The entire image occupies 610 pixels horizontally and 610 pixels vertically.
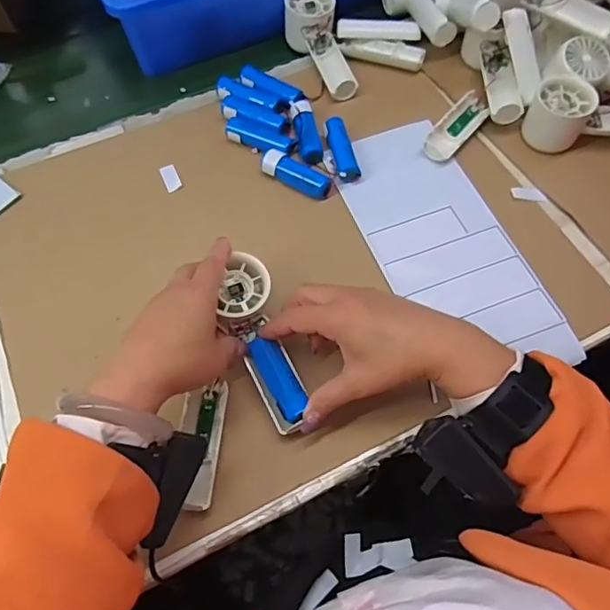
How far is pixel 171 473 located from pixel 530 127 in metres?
0.48

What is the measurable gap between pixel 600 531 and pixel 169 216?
0.45 meters

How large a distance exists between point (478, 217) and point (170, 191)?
30.8 cm

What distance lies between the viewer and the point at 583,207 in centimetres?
51.8

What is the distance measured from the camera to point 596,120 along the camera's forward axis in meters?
0.53

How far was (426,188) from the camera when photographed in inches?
20.92

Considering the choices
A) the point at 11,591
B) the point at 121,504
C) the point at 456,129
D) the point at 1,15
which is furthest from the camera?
the point at 1,15

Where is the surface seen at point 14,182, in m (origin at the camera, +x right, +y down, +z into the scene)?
(-0.297, -0.126, 0.537)

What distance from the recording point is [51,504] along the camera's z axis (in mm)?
276

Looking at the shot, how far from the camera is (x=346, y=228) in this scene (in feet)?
1.75

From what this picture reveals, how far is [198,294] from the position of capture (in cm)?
36.9

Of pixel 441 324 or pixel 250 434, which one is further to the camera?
pixel 250 434

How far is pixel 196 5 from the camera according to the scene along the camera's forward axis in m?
0.60

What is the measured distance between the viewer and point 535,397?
34.3 centimetres

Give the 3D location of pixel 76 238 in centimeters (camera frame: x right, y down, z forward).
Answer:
(-22.5, -6.5, 51.8)

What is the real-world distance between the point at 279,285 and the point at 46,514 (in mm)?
317

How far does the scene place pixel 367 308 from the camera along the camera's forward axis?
37.9cm

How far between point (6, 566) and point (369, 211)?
1.316ft

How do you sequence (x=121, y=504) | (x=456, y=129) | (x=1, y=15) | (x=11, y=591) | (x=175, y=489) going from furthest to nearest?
1. (x=1, y=15)
2. (x=456, y=129)
3. (x=175, y=489)
4. (x=121, y=504)
5. (x=11, y=591)

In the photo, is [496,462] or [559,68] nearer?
[496,462]

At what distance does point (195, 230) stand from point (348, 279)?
0.538 feet

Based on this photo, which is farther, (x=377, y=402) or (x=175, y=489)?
(x=377, y=402)

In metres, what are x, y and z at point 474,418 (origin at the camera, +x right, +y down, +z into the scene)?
(0.114, 0.077, 0.358)
